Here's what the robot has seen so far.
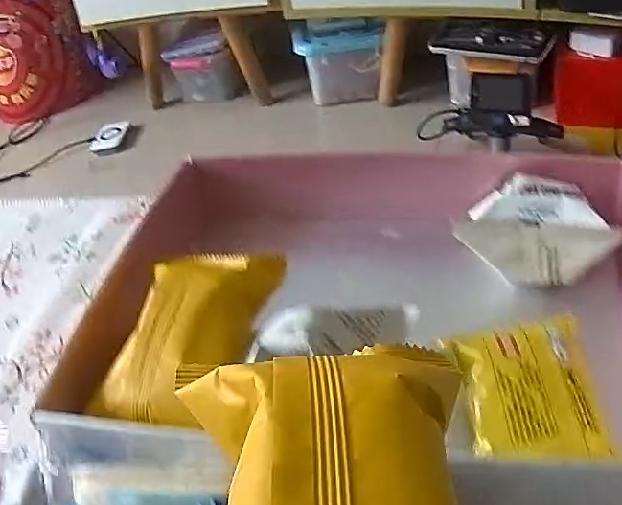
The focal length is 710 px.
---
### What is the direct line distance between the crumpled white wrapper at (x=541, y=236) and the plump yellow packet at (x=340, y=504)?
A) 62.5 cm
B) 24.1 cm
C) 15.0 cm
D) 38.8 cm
B)

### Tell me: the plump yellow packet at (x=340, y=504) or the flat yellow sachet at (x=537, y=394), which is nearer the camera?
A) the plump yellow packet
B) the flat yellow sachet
A)

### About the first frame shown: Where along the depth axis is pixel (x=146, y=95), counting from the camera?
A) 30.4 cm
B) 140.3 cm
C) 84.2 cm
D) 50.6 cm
B)

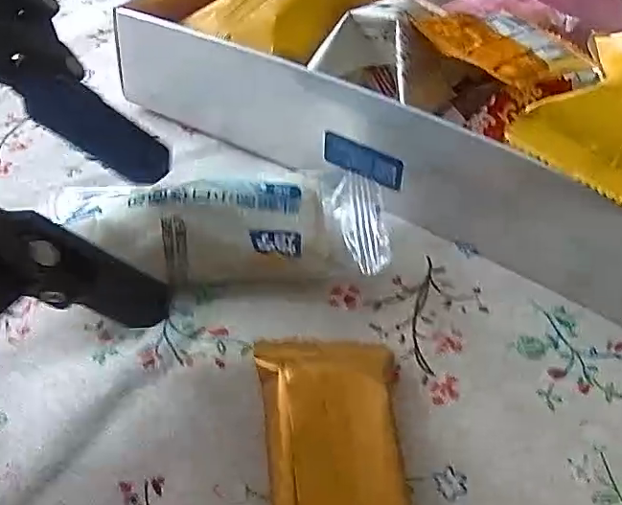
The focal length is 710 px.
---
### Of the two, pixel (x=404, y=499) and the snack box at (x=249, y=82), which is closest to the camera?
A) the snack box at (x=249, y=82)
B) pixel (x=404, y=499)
B)

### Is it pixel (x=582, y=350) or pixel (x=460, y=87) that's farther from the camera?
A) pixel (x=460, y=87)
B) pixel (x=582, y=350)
A)

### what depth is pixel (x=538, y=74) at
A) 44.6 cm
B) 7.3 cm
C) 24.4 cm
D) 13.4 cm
C)

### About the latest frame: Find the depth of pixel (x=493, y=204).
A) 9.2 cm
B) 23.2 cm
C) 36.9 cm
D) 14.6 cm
B)

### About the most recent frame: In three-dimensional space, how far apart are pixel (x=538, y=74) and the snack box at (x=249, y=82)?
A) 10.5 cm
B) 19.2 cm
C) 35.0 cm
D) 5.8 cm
A)

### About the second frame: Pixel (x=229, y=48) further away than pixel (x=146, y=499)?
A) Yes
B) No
A)

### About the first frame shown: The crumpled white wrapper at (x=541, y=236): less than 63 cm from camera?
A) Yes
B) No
A)

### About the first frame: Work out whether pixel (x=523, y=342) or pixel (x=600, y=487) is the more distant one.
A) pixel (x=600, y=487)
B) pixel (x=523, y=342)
B)

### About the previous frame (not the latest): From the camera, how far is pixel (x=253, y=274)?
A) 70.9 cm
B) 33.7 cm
B)

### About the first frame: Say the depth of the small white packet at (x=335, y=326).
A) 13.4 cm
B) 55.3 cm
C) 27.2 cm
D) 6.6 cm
C)

